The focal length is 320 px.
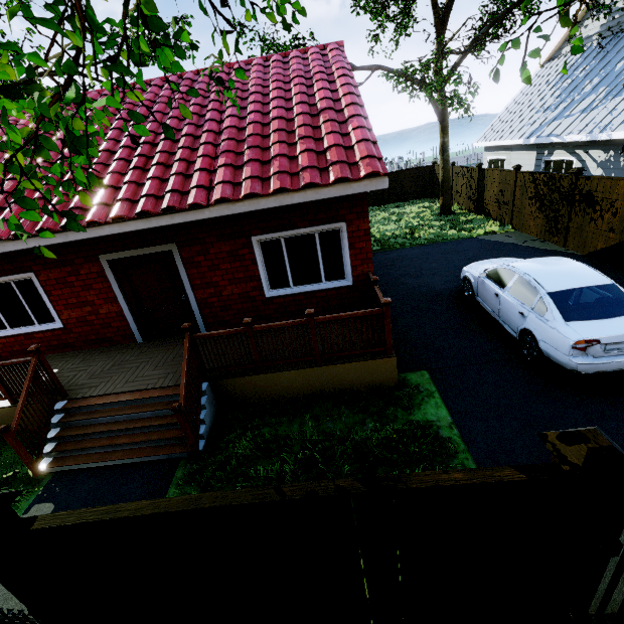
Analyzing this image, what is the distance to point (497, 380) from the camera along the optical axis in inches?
231

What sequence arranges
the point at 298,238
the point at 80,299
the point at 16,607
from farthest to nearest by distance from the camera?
the point at 80,299 > the point at 298,238 > the point at 16,607

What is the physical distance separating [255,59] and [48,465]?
36.4 feet

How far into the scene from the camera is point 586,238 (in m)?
10.0

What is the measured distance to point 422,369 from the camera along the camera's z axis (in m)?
6.49

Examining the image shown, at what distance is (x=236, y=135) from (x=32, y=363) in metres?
5.97

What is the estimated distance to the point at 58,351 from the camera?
321 inches

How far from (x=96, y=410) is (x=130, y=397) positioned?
73 centimetres

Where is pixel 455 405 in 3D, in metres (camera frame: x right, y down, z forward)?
(2.47, 1.60, 5.53)

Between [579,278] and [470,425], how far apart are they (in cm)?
351

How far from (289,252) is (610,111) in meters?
12.3

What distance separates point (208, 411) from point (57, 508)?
2538mm

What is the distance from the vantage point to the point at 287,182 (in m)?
5.84

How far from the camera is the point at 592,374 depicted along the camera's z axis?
564cm

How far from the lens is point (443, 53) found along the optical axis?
533 inches

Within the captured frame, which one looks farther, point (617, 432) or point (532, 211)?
point (532, 211)

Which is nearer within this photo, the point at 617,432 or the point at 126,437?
the point at 617,432

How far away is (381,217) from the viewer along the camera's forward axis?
1913 centimetres

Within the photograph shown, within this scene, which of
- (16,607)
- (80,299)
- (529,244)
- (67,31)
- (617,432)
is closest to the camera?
(67,31)

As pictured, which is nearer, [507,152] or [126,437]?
[126,437]

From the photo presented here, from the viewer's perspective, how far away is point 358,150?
607cm

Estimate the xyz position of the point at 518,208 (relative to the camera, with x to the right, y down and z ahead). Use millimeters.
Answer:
(8541, -4264, 13230)

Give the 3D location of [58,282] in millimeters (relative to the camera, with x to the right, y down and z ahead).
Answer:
(-5740, -680, 7333)
